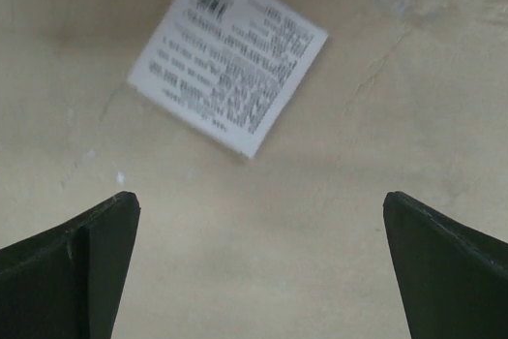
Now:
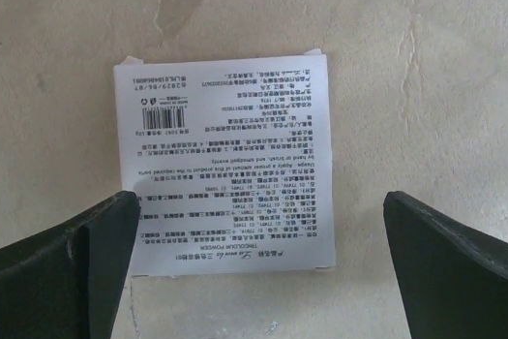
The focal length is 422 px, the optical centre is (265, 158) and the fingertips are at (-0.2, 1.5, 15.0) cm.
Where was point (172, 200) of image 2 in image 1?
[183, 54]
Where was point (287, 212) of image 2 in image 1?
[246, 108]
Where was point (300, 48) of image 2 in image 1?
[316, 21]
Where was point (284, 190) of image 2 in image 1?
[253, 94]
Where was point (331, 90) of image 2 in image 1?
[317, 58]
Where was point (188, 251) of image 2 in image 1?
[172, 90]
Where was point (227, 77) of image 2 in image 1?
[266, 6]
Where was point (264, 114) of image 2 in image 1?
[271, 43]
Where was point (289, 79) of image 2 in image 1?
[299, 34]
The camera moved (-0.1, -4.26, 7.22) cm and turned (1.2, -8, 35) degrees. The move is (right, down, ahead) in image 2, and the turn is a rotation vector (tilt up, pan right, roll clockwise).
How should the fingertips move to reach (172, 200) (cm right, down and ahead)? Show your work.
In image 1: (183, 54)
Lens distortion: small
With the camera's turn undone = (183, 54) rotated by (-1.2, 8, -35) degrees = (199, 112)
Shift in y = 112 - 200 = -88 px
Pixels from centre = 112 - 158 = -46 px
Depth = (focal length * move down - pixels from centre * move ahead) / shift = (422 * (-4.26) - (-46) * 7.22) / (-88) = (-1797.72 - (-332.12)) / (-88) = -1465.6 / (-88) = 16.7 cm
Right of the camera = (x - centre x) * depth / focal length = (172 - 265) * 16.7 / 422 = -3.7 cm
Down from the camera = (y - centre y) * depth / focal length = (200 - 158) * 16.7 / 422 = 1.7 cm
Offset = (right, down, depth) - fingertips = (-3.7, 1.7, 16.7) - (-0.2, 1.5, 15.0) = (-3.5, 0.2, 1.7) cm
Between the fingers? maybe
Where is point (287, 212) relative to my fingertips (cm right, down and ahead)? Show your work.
In image 1: (246, 108)
Lens distortion: small
With the camera's turn undone = (246, 108) rotated by (-1.2, 8, -35) degrees = (279, 119)
Shift in y = 119 - 212 = -93 px
Pixels from centre = 119 - 158 = -39 px
Depth = (focal length * move down - pixels from centre * move ahead) / shift = (422 * (-4.26) - (-39) * 7.22) / (-93) = (-1797.72 - (-281.58)) / (-93) = -1516.14 / (-93) = 16.3 cm
Right of the camera = (x - centre x) * depth / focal length = (287 - 265) * 16.3 / 422 = 0.8 cm
Down from the camera = (y - centre y) * depth / focal length = (212 - 158) * 16.3 / 422 = 2.1 cm
Offset = (right, down, depth) - fingertips = (0.8, 2.1, 16.3) - (-0.2, 1.5, 15.0) = (1.0, 0.6, 1.3) cm
Between the fingers? maybe
